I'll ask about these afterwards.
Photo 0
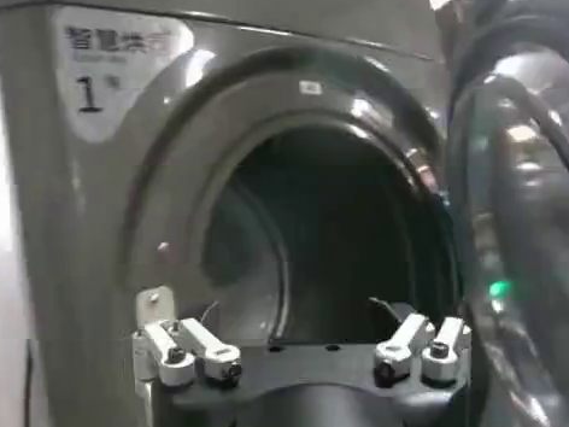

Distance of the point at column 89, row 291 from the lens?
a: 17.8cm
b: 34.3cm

b

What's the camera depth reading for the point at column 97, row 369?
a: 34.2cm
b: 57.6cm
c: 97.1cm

a

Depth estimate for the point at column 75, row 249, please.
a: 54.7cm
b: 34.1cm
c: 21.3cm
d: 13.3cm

b

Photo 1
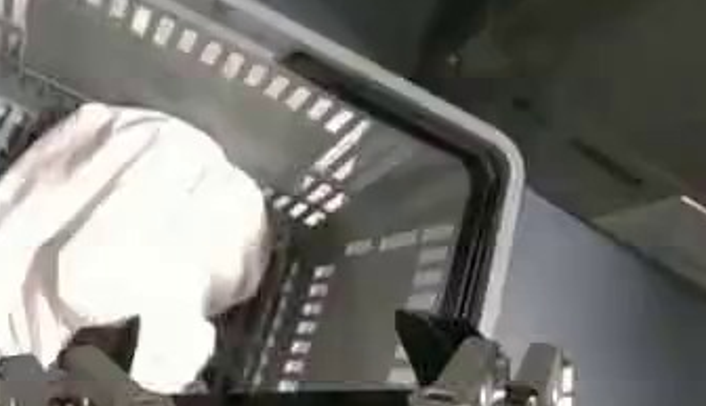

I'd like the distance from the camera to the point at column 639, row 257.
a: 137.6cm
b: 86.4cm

b

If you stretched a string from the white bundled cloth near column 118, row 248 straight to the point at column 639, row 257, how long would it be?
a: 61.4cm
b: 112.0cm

a

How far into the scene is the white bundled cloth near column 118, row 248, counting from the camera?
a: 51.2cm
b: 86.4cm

a

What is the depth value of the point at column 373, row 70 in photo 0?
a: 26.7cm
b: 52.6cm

b

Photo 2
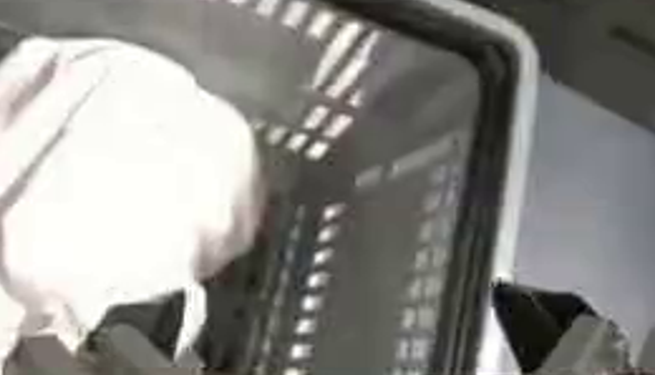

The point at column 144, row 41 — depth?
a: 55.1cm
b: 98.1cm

a

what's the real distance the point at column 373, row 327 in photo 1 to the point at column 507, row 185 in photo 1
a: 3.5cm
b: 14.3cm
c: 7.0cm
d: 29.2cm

b

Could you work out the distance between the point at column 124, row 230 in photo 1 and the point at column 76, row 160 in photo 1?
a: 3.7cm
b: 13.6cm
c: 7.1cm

c

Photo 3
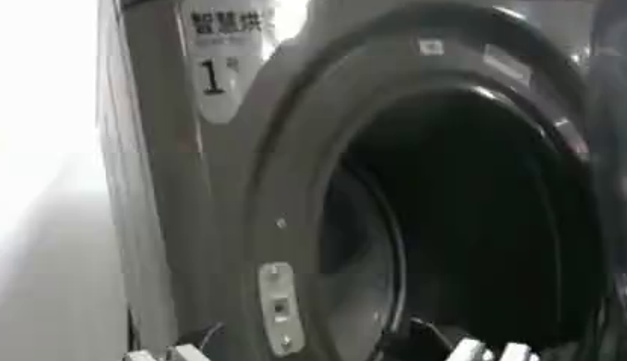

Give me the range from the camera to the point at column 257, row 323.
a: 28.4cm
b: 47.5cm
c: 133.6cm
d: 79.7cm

b

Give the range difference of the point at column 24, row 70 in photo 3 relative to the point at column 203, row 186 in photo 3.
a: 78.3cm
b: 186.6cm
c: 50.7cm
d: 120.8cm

a

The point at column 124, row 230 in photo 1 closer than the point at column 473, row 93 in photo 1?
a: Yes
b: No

a

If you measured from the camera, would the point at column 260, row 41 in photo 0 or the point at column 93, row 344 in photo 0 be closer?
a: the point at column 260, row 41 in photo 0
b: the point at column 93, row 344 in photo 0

b

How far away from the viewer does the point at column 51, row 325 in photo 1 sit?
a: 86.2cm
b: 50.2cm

b

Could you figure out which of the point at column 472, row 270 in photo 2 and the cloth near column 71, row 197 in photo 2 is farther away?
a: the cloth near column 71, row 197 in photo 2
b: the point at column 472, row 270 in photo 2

a

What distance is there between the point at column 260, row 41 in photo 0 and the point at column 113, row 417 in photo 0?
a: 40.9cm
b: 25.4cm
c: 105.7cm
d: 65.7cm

a

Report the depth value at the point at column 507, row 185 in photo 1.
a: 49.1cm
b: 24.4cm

a

